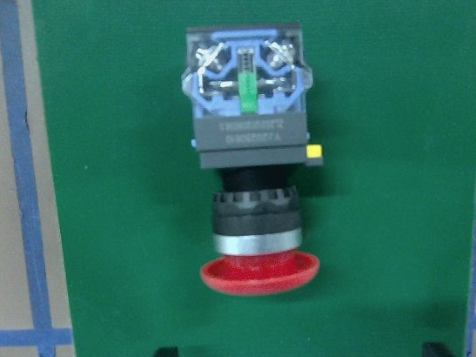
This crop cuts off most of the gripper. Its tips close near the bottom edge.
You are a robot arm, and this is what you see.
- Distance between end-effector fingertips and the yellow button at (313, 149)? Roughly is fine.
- approximately 0.08 m
